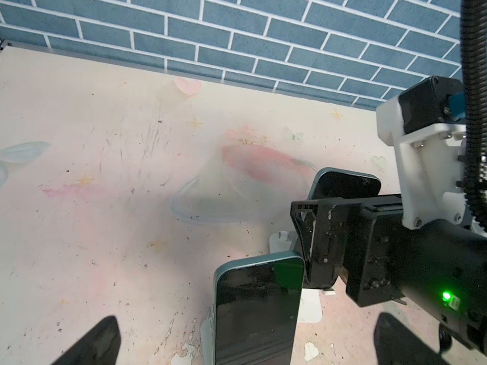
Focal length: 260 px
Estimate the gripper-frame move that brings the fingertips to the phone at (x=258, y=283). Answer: right: 0.9 centimetres, down: 6.1 centimetres, forward: 6.7 centimetres
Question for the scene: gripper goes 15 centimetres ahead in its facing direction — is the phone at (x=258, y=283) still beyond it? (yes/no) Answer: no
